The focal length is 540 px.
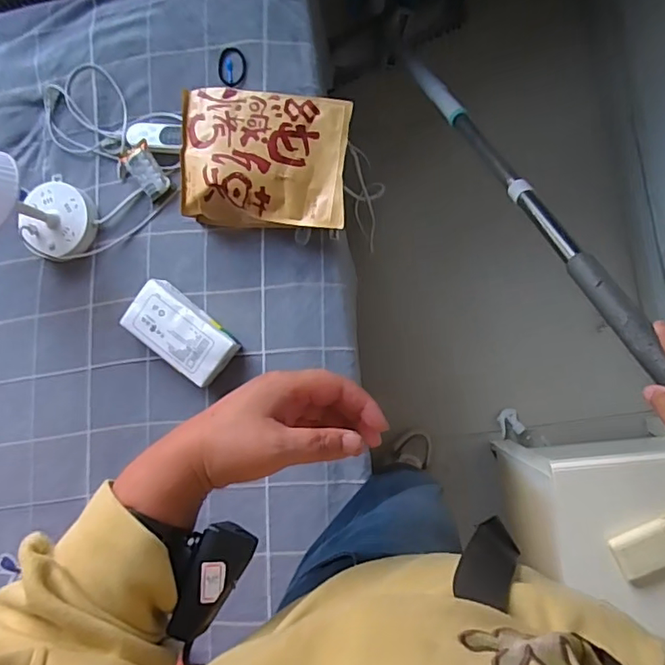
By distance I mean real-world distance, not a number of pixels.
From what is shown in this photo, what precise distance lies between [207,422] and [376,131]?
3.991 feet

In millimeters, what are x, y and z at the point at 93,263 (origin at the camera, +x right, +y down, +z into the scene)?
(-419, -120, 942)

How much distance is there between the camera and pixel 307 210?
0.84 meters

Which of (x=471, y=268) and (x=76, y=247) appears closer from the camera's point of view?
(x=76, y=247)

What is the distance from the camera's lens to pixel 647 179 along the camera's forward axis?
3.791 ft

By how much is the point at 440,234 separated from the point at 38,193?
92.1 cm

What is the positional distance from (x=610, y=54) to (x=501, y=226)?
1.389 ft

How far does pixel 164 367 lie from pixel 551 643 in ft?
2.64

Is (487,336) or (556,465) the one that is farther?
(487,336)

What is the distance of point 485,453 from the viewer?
49.41 inches

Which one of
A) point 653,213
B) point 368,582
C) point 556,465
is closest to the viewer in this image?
point 368,582

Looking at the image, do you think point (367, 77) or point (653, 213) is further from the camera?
point (367, 77)

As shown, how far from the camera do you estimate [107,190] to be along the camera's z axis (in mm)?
945

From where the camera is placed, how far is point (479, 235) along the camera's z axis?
133.0 cm

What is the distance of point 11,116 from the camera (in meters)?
0.97

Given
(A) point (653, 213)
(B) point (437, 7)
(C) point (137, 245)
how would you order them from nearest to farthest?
(C) point (137, 245) → (A) point (653, 213) → (B) point (437, 7)

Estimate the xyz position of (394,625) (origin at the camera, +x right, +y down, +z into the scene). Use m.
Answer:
(0.026, 0.121, 0.222)

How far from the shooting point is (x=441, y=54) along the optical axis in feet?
4.68

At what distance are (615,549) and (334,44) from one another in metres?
1.22

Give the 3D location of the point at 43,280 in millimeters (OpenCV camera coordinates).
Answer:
(-513, -93, 953)

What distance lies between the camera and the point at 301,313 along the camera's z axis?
0.88 metres

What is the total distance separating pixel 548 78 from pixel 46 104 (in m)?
1.23

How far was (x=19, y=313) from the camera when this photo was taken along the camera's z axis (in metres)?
0.95
